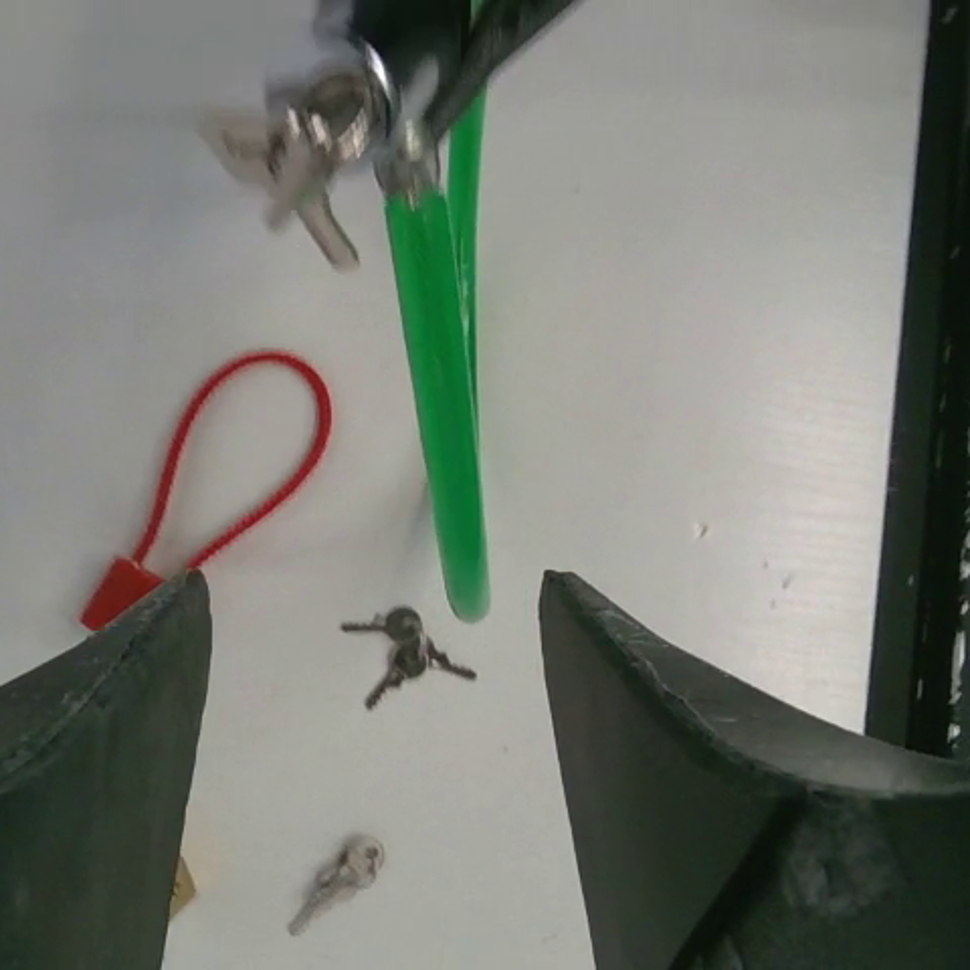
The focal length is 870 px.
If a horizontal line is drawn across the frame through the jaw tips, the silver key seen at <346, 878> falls below it.
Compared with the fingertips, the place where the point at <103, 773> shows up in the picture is lower.
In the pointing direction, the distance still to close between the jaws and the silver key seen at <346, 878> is 2 centimetres.
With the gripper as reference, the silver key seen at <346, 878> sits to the left.
